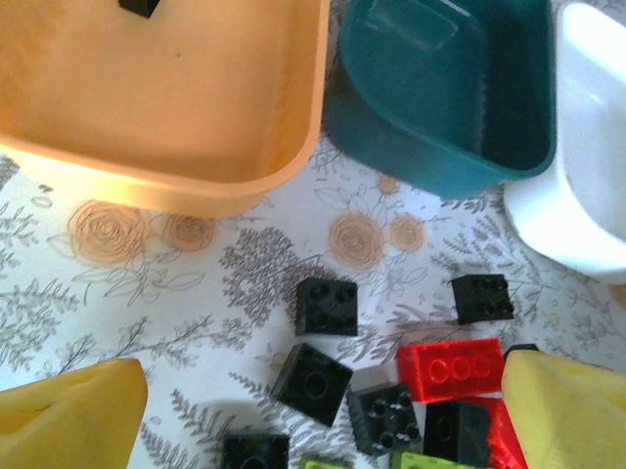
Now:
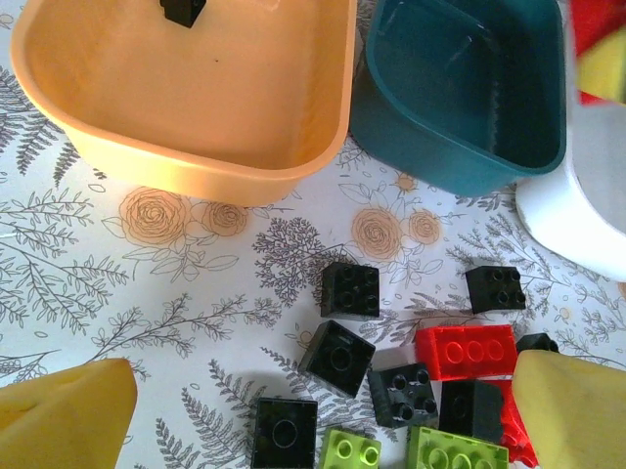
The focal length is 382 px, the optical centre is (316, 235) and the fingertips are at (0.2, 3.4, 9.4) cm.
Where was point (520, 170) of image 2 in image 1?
[508, 173]
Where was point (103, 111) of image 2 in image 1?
[47, 115]
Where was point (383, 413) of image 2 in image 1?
[364, 438]
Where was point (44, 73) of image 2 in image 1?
out of view
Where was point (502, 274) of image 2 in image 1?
[488, 282]
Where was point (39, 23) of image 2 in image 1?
out of view
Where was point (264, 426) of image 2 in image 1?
[231, 462]
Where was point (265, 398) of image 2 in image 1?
[233, 432]
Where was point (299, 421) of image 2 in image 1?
[269, 457]
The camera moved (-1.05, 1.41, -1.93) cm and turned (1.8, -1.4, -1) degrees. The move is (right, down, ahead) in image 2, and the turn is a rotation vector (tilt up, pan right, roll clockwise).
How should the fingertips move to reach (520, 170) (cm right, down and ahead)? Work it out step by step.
Match in image 1: (508, 173)
Lens distortion: small
Corrected for the turn = (508, 173) rotated by (-1.8, 1.4, 1) degrees = (520, 188)
Shift in y = 188 - 170 = 18 px
Pixels from centre = 188 - 235 = -47 px
Depth = (focal length * move down - pixels from centre * move ahead) / shift = (382 * 1.41 - (-47) * (-1.93)) / 18 = (538.62 - 90.71) / 18 = 447.91 / 18 = 24.9 cm
Right of the camera: about 13.5 cm
Down from the camera: about -4.3 cm
From the fingertips = (right, down, depth) - fingertips = (13.5, -4.3, 24.9) - (0.2, 3.4, 9.4) = (13.3, -7.7, 15.5) cm
Between the fingers? no
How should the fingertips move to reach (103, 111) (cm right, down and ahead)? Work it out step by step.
Match in image 1: (47, 115)
Lens distortion: small
Corrected for the turn = (47, 115) rotated by (-1.8, 1.4, 1) degrees = (65, 125)
Shift in x = 65 - 103 = -38 px
Pixels from centre = 65 - 316 = -251 px
Depth = (focal length * move right - pixels from centre * move ahead) / shift = (382 * (-1.05) - (-251) * (-1.93)) / (-38) = (-401.1 - 484.43) / (-38) = -885.53 / (-38) = 23.3 cm
Right of the camera: about -13.2 cm
Down from the camera: about -7.6 cm
From the fingertips = (right, down, depth) - fingertips = (-13.2, -7.6, 23.3) - (0.2, 3.4, 9.4) = (-13.4, -11.0, 13.9) cm
Between the fingers? no
